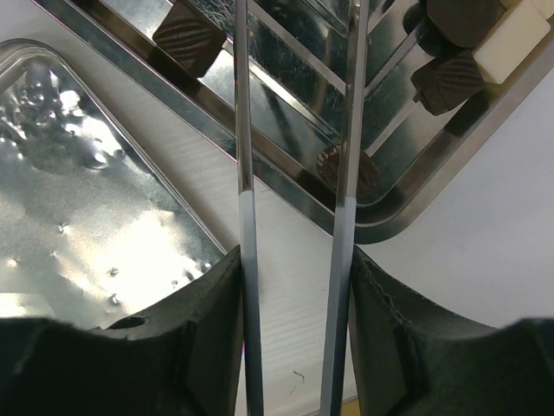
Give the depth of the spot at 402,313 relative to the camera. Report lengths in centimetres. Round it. 8 centimetres
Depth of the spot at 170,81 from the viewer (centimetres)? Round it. 19 centimetres
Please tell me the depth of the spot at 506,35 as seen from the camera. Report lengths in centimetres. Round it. 18 centimetres
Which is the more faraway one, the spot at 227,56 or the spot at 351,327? the spot at 227,56
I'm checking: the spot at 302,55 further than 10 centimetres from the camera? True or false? true
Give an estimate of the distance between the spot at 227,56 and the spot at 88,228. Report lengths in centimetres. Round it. 12 centimetres
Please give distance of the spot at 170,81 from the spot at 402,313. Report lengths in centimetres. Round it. 16 centimetres
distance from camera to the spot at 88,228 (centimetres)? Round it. 21 centimetres
